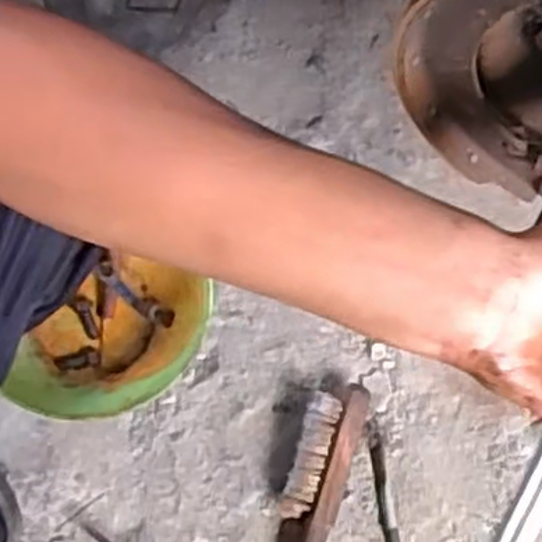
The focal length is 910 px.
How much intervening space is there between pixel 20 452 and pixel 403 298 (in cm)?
48.3

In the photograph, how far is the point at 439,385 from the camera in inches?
31.42

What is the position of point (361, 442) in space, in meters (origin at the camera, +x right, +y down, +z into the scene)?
(0.078, 0.148, 0.782)

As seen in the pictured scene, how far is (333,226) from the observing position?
357 millimetres

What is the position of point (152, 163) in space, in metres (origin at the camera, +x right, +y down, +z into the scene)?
(-0.046, -0.042, 0.365)

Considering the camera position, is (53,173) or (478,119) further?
(478,119)

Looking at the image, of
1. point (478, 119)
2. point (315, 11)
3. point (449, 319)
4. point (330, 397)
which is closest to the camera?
point (449, 319)

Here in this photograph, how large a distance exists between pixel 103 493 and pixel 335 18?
0.49m

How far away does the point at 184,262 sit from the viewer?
0.38 meters

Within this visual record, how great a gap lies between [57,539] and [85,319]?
0.18m

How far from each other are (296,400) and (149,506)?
0.491ft

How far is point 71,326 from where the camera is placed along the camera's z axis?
79.0 centimetres

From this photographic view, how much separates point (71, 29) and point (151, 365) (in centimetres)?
44.7

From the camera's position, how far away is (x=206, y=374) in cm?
79.5

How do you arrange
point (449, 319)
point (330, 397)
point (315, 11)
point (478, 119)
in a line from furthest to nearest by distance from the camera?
point (315, 11) → point (330, 397) → point (478, 119) → point (449, 319)

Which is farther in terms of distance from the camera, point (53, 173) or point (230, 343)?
point (230, 343)

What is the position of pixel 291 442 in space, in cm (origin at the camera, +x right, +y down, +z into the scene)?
(1.8, 14.6, 78.0)

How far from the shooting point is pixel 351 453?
0.75 metres

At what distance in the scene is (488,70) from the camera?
50.1 centimetres

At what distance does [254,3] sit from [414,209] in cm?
60.3

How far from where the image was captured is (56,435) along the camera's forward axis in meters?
0.76

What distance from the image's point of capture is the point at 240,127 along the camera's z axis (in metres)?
0.37

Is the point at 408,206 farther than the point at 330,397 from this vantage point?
No
